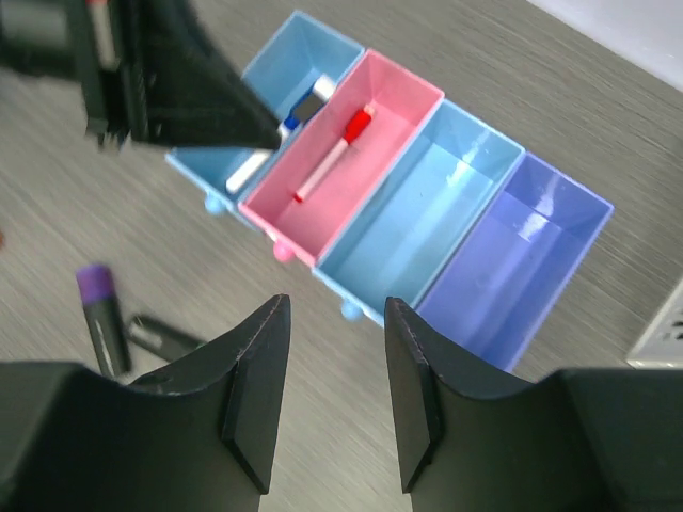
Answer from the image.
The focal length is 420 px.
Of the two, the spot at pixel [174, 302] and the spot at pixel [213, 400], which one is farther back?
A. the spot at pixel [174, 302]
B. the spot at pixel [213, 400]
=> A. the spot at pixel [174, 302]
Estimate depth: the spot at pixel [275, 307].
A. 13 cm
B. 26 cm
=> A. 13 cm
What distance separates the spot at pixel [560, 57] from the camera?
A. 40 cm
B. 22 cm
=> A. 40 cm
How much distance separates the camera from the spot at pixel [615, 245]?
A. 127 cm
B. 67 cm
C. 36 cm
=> C. 36 cm
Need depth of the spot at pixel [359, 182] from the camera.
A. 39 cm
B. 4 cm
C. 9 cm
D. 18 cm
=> A. 39 cm
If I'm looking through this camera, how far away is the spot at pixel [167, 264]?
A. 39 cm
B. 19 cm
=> A. 39 cm
